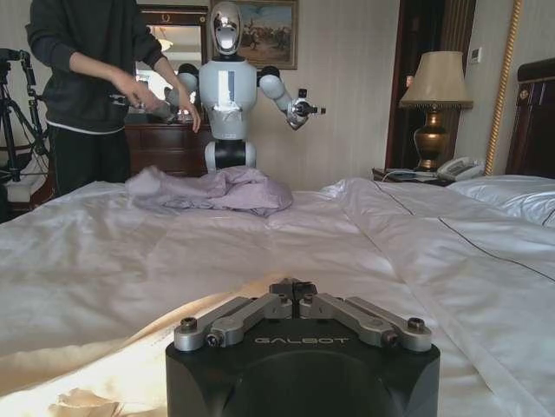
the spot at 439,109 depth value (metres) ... 2.135
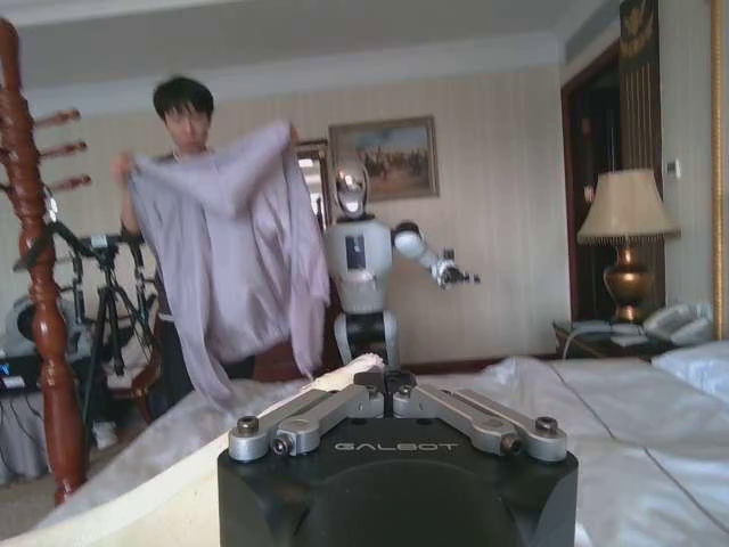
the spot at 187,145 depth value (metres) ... 1.515
